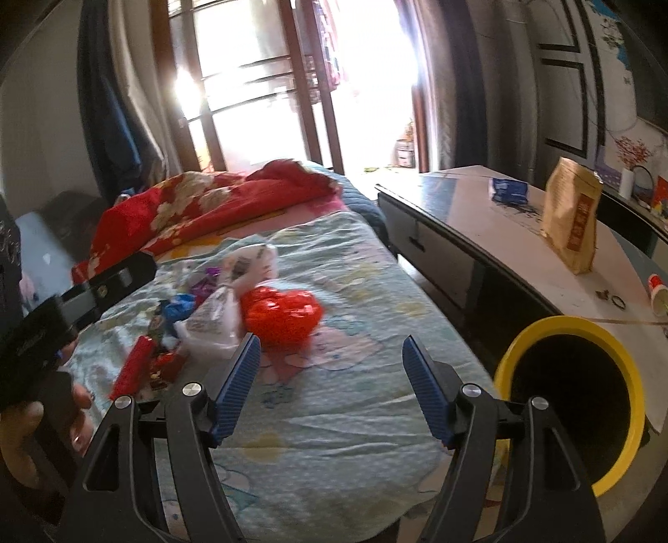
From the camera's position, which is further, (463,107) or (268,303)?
(463,107)

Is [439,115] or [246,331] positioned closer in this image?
[246,331]

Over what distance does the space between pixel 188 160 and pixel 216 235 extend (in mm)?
1224

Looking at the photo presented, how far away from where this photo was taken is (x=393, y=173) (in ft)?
8.74

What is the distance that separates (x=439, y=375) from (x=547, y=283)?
1.816 ft

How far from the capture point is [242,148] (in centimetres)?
147.5

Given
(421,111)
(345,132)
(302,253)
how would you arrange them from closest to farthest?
(302,253) < (421,111) < (345,132)

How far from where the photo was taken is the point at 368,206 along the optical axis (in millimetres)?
808

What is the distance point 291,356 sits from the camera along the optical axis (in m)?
0.24

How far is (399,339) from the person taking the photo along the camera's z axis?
0.24 metres

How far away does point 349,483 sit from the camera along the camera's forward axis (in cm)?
13.7

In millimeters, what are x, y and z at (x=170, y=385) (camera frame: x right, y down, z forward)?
(-177, 121, 220)

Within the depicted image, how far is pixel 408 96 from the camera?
1587mm

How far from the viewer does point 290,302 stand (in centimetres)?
24.2

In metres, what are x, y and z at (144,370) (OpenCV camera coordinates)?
(-0.219, 0.111, 0.224)

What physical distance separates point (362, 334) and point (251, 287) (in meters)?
0.14

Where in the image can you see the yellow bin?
(626, 376)

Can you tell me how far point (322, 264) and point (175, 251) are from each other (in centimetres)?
38.3
